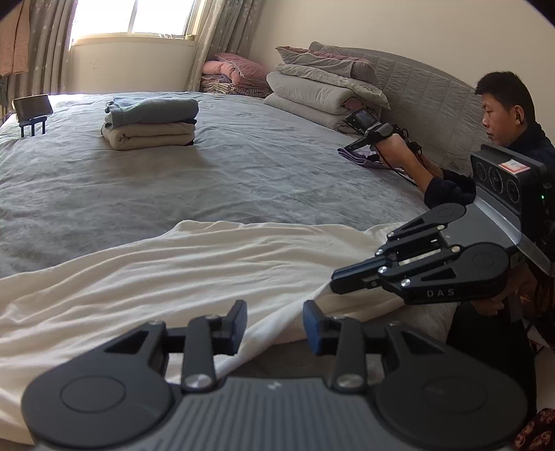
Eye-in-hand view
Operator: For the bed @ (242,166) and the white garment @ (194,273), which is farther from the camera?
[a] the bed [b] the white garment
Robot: a
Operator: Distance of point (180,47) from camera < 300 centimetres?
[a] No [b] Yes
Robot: b
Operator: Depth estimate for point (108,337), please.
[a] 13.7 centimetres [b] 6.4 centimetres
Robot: a
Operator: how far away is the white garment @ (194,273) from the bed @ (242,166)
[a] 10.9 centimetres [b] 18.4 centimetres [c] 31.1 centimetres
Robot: c
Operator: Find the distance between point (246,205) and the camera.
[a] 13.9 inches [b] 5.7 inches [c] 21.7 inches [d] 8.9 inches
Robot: a
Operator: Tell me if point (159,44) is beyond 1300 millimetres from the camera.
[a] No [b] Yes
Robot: b
